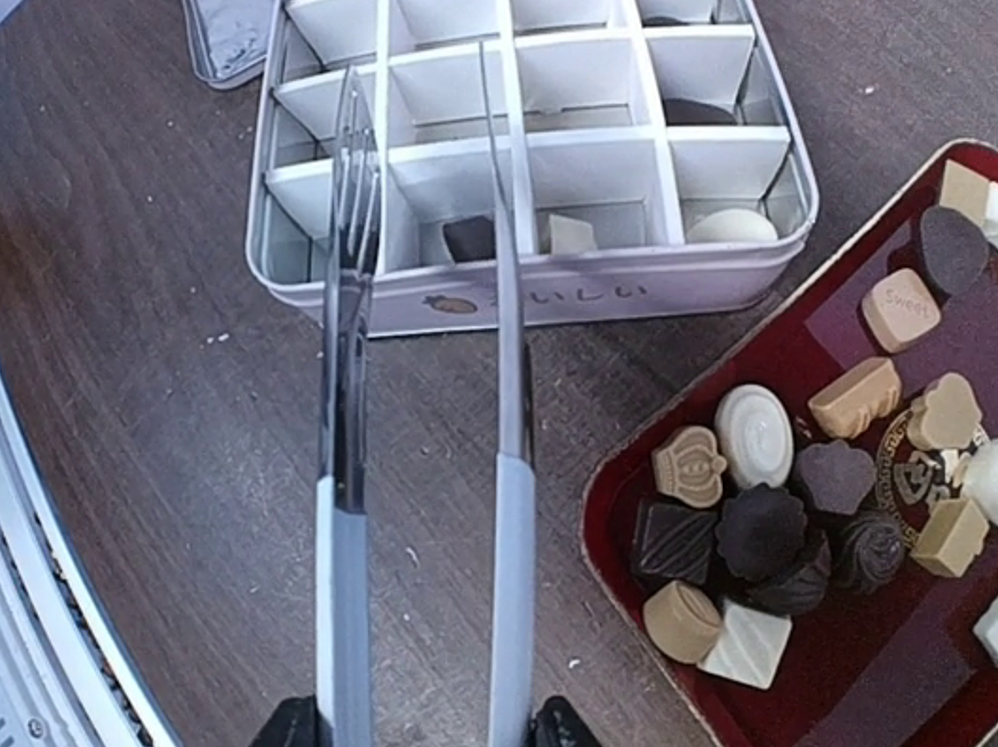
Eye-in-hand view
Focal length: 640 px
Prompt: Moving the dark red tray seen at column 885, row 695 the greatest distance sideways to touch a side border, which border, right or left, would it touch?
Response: left

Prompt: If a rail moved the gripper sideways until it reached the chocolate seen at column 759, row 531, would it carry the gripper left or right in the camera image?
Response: right

